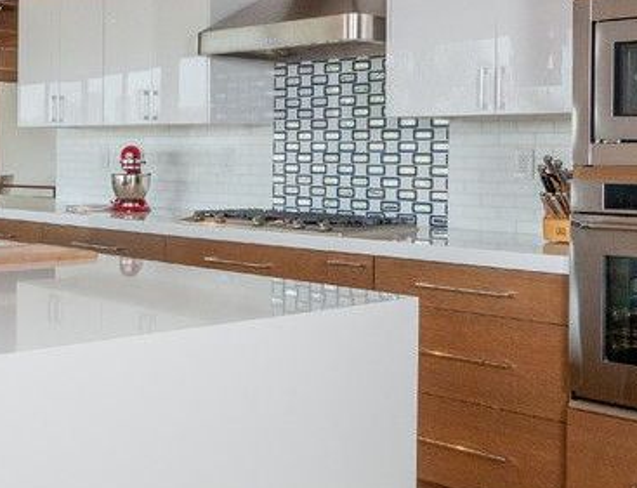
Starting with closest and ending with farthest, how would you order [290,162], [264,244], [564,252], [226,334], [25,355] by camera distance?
[25,355] → [226,334] → [564,252] → [264,244] → [290,162]

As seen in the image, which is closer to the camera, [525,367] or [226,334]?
[226,334]

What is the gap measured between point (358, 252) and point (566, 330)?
0.79 meters

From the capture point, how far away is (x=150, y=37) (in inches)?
202

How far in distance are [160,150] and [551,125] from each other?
2.32 meters

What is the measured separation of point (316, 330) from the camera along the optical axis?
2145 millimetres

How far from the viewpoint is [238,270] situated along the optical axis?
14.1ft

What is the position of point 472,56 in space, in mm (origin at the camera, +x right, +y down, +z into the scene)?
(547, -676, 3915)

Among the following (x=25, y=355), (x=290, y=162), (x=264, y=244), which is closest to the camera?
(x=25, y=355)

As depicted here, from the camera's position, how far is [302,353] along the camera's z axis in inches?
83.6

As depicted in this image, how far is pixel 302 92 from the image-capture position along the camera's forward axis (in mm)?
5031

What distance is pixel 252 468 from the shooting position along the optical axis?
207 cm

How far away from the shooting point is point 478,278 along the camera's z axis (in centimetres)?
357

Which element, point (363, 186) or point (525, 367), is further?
point (363, 186)

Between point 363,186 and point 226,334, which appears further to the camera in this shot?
point 363,186

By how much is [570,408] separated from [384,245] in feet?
2.64

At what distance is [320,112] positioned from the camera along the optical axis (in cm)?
495

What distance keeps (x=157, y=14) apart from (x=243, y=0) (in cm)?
44

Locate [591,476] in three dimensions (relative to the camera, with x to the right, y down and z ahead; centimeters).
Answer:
(79, 68, 337)

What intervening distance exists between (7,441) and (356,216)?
310 centimetres

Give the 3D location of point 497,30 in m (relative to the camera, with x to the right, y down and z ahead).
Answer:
(0.62, -0.75, 3.84)

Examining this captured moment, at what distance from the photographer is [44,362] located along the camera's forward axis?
5.51 feet

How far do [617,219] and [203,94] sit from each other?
87.4 inches
